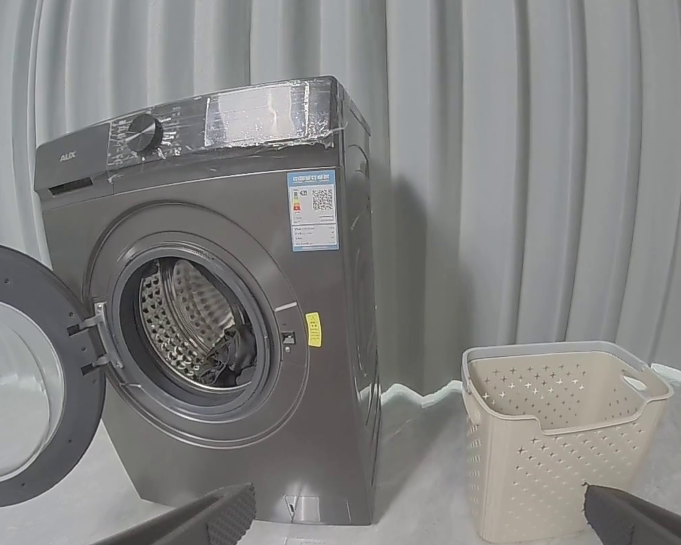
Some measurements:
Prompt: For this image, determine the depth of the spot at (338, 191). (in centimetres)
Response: Somewhere near 48.8 centimetres.

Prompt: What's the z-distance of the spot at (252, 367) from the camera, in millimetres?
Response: The spot at (252, 367) sits about 745 millimetres away.

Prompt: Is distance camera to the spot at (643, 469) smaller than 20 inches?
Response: no

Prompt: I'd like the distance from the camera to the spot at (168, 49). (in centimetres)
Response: Around 98.3 centimetres.

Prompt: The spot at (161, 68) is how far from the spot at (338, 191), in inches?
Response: Looks like 36.0 inches.

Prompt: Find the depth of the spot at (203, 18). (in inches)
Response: It's roughly 37.4 inches from the lens.

